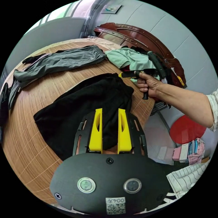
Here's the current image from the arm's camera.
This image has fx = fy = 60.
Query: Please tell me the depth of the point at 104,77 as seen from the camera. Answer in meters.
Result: Maybe 0.351 meters.
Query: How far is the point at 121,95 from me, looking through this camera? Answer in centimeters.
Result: Estimated at 33.8 centimeters.
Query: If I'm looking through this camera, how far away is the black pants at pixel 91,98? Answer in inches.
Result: The black pants at pixel 91,98 sits about 10.8 inches away.
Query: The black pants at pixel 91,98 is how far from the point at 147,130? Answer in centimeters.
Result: Around 131.5 centimeters, point to point.
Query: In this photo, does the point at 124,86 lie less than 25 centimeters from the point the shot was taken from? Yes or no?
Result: no
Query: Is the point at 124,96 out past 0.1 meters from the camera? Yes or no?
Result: yes
